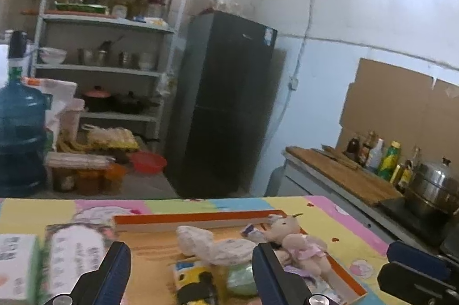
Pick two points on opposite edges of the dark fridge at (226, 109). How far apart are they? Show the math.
Physical size ~ 80.9 cm
Opposite edges: (175, 98), (268, 118)
Apparent size = sqrt((268 - 175)**2 + (118 - 98)**2) = 95 px
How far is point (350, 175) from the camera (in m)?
1.171
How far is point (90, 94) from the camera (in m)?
1.931
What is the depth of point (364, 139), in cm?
145.4
